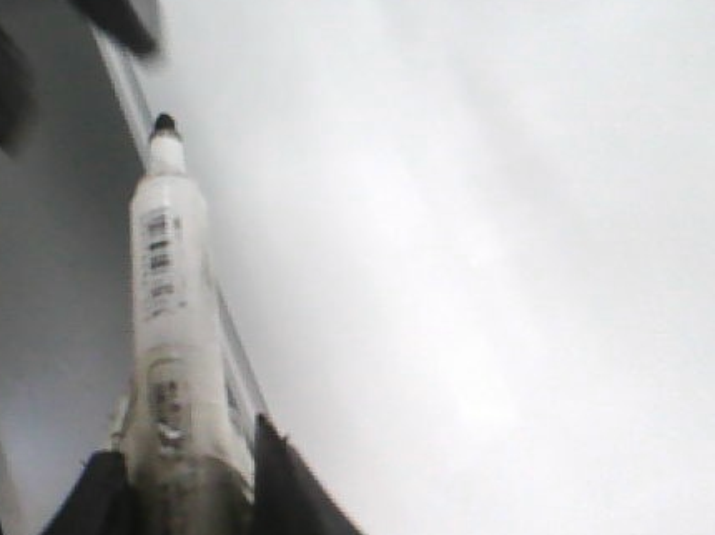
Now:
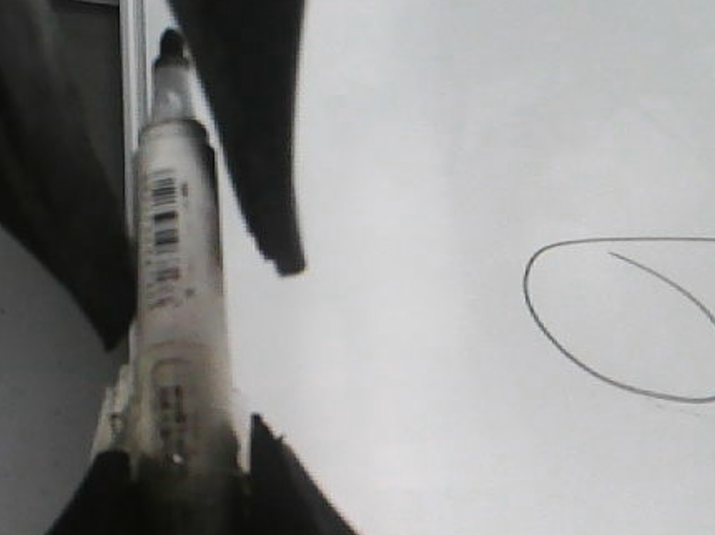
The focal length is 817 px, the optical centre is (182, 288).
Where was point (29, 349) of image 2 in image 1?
[110, 291]
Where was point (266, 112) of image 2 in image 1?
moved
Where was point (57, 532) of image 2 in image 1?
on the gripper
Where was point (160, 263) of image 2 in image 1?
moved
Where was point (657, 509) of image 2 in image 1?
out of view
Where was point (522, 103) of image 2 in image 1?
out of view
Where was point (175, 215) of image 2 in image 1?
moved
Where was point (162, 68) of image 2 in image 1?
moved
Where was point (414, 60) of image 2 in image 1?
out of view
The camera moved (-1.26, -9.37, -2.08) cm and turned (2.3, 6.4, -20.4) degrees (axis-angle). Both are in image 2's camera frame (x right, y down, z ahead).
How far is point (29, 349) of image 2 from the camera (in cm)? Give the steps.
Same point in image 1: (110, 291)
Lens distortion: small
Without the rotation = (110, 291) rotated by (-2.3, -6.4, 20.4) degrees = (16, 281)
Shift in y = 281 - 349 = -68 px
Pixels from centre = 281 - 288 = -7 px
Depth = (focal length × move down - pixels from centre × move ahead) / shift = (817 × (-9.37) - (-7) × (-2.08)) / (-68) = (-7655.29 - 14.56) / (-68) = -7669.85 / (-68) = 112.8 cm
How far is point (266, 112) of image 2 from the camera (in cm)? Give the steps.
Same point in image 1: it moved, so can't triangulate
Depth ≈ 11.3 cm
